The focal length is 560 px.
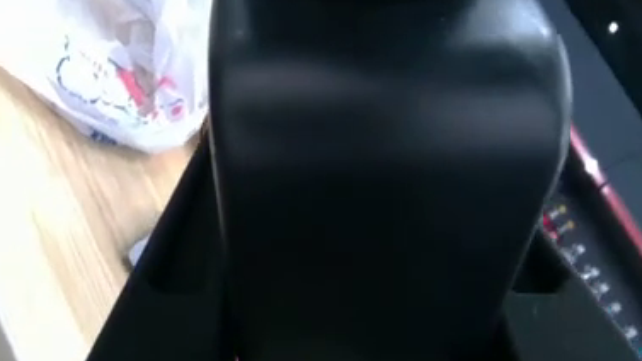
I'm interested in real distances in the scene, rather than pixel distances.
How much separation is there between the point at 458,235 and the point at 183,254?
4.5cm

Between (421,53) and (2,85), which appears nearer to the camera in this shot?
(421,53)

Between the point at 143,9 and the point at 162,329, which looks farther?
the point at 143,9

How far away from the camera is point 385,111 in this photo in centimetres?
5.4

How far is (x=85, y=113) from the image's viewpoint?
41.1 centimetres

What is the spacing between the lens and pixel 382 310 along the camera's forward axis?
0.235 feet

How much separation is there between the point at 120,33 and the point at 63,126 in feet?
0.726

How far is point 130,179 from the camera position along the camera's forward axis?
18.56 inches

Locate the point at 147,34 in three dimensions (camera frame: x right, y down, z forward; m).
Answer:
(-0.193, -0.161, 0.603)

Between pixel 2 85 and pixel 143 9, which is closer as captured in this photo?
pixel 2 85

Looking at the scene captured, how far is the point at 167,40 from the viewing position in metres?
0.595

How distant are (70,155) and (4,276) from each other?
13.3 cm

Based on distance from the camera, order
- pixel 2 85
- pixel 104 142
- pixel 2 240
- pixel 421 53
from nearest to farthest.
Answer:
pixel 421 53, pixel 2 240, pixel 2 85, pixel 104 142

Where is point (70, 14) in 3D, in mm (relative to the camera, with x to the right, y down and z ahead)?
(-250, -165, 536)

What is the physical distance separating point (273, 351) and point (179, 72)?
54.9 cm

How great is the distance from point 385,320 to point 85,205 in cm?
36.8

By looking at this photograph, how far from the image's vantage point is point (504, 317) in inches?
3.14

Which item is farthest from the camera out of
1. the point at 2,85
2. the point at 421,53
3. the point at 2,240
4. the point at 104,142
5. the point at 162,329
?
the point at 104,142

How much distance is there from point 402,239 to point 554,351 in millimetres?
29

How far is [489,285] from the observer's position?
0.069 m

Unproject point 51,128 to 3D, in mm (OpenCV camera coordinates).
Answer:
(-200, -38, 404)

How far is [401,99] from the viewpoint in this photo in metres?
0.054

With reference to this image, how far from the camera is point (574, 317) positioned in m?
0.080
